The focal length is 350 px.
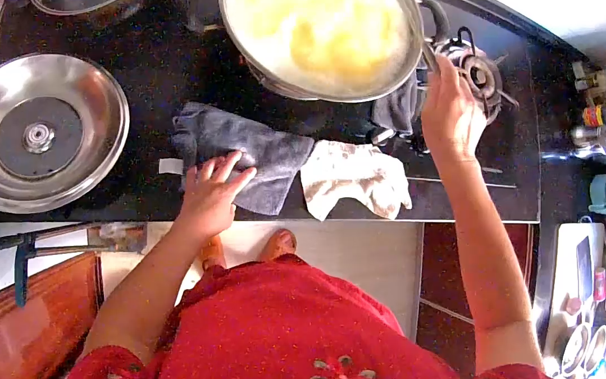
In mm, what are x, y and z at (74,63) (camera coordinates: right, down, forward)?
(-401, -237, 484)

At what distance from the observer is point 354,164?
611 millimetres

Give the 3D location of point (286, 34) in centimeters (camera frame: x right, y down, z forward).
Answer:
(-2.3, -22.3, 45.9)

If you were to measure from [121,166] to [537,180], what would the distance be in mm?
974

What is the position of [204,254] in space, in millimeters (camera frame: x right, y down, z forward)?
(-375, 243, 1263)

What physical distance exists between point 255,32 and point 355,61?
0.485 ft

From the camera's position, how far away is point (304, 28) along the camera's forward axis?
1.531ft

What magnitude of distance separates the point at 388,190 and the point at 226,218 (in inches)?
12.01

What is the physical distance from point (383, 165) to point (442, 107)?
0.251 m

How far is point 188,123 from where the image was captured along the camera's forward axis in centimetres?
53.5

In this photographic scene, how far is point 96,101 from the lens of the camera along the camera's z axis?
0.477 metres

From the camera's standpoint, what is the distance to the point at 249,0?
1.477 feet

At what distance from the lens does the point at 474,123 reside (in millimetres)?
367

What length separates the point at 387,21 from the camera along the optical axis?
1.635 ft

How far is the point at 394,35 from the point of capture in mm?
499

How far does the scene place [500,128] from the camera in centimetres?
78.9
